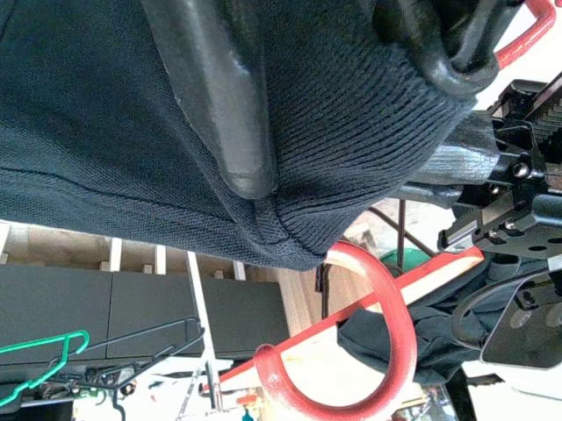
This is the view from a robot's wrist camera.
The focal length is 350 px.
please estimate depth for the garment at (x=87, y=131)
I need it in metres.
Approx. 0.107 m

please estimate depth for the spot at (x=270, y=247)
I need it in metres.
Approx. 0.093 m

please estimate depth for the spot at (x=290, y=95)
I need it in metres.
Approx. 0.074 m

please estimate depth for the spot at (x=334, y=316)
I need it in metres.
Approx. 0.676 m

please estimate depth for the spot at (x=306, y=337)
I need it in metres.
Approx. 0.737 m

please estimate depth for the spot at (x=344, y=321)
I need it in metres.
Approx. 0.644 m

